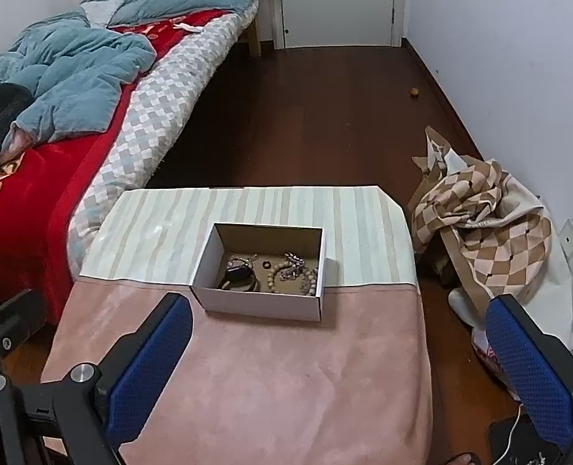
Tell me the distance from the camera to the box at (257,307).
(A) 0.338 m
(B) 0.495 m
B
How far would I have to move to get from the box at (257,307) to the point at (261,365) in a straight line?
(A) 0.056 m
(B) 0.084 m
B
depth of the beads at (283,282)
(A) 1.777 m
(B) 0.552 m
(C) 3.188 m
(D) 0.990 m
B
